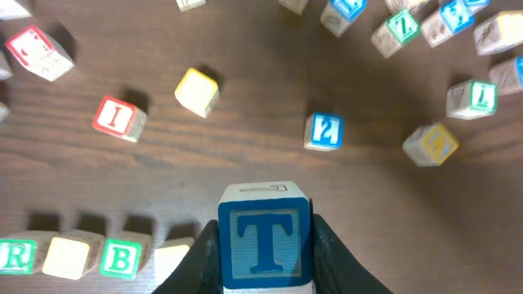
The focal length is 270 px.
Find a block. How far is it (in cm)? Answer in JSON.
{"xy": [120, 119], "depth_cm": 23.5}
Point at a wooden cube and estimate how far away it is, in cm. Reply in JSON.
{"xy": [24, 246], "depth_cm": 21.8}
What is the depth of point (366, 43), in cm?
29.7
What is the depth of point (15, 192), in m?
0.249
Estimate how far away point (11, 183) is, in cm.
25.0
